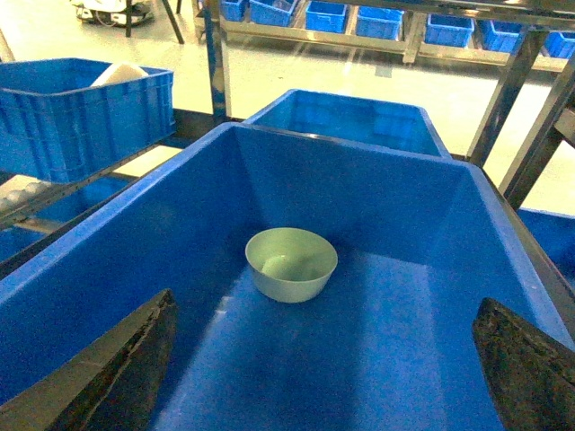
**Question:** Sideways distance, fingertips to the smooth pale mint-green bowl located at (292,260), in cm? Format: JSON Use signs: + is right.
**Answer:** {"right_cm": -2.0}

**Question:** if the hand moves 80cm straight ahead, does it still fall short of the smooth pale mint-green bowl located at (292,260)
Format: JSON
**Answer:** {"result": false}

